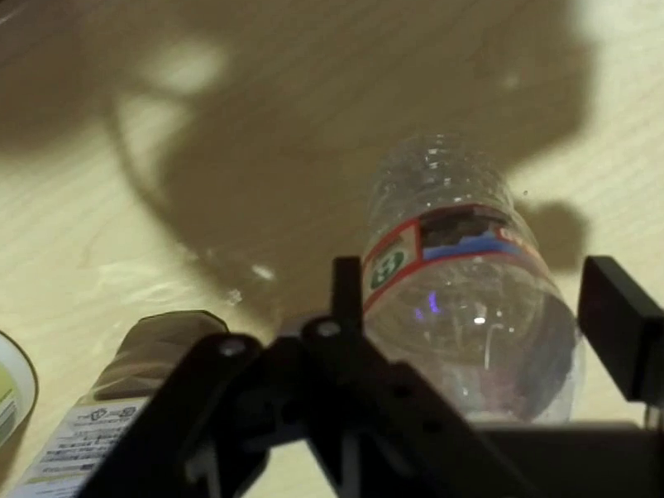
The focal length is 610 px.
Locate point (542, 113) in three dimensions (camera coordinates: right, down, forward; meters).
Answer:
(0.102, -0.066, 0.288)

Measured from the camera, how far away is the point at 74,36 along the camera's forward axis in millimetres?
298

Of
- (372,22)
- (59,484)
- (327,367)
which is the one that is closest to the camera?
(327,367)

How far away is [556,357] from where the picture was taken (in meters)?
0.155

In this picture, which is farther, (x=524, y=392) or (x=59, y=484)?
(x=59, y=484)

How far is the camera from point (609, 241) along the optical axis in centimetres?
31.2

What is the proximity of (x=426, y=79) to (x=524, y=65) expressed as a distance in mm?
46

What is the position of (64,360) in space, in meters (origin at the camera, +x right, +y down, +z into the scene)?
(-0.162, 0.068, 0.382)

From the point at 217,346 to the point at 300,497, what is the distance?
0.331m

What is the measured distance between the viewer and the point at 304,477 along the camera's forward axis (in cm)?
40.3

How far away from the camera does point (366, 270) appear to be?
0.193 meters

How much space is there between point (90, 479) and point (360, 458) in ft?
0.136

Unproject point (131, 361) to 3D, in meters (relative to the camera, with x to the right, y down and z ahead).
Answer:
(-0.101, 0.057, 0.315)

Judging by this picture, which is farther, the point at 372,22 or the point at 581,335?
the point at 372,22

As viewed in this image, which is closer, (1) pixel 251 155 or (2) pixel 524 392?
(2) pixel 524 392

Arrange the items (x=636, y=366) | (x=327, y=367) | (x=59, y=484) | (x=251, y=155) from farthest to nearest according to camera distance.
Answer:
(x=251, y=155)
(x=59, y=484)
(x=636, y=366)
(x=327, y=367)

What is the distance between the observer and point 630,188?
29.8cm

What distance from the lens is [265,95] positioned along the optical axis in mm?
299

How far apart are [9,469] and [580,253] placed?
393 millimetres

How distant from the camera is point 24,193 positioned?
33.6 cm

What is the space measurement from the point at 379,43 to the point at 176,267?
16.5 cm

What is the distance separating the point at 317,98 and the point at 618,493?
0.802 ft

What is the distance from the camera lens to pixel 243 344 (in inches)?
4.55
